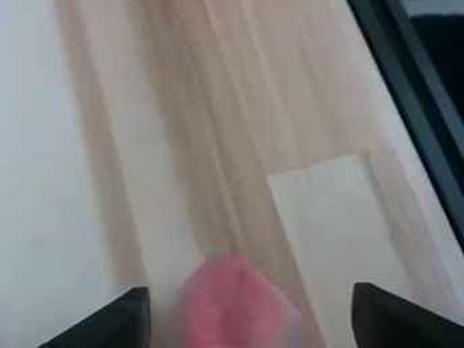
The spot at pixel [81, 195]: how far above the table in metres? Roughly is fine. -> It's 0.00 metres up.
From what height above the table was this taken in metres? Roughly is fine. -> The camera is at 0.12 metres.
